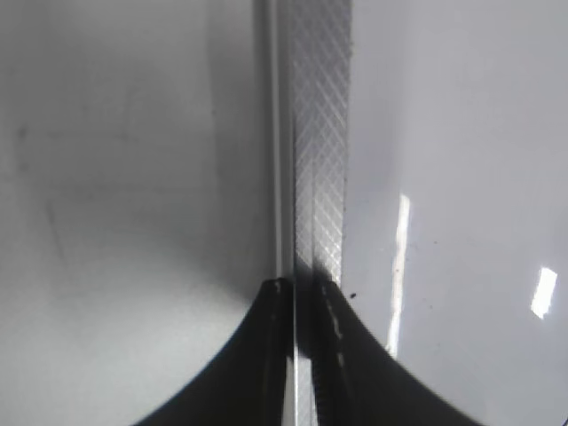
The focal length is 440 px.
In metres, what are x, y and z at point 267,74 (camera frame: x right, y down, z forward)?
(-0.004, -0.029, 0.103)

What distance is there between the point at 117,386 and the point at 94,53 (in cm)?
8.8

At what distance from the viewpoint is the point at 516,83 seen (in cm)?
12.4

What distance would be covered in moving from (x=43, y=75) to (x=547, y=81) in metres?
0.132

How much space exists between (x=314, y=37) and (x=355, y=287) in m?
0.070

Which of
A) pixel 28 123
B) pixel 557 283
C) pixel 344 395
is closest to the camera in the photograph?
pixel 344 395

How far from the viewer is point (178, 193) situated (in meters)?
0.109

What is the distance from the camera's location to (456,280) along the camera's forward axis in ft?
0.459

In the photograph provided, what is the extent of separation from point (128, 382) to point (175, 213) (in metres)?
0.051

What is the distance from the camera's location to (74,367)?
11.7 cm

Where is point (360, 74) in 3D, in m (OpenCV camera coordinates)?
(0.019, -0.030, 0.107)

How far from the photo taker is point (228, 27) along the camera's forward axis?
0.324 ft

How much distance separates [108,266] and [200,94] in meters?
0.049

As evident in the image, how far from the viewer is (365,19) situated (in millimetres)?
103

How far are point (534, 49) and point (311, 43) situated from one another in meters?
0.069

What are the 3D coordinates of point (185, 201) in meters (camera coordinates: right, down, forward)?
(-0.025, 0.001, 0.110)

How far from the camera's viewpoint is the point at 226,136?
0.351 ft

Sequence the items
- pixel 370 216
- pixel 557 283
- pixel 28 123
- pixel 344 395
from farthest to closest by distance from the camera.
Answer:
1. pixel 557 283
2. pixel 370 216
3. pixel 28 123
4. pixel 344 395

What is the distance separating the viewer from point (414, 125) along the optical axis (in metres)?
0.117

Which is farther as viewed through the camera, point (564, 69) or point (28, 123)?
point (564, 69)

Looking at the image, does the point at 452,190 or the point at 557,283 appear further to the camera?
the point at 557,283

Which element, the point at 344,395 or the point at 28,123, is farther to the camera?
the point at 28,123

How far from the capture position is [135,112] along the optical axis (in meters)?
0.102
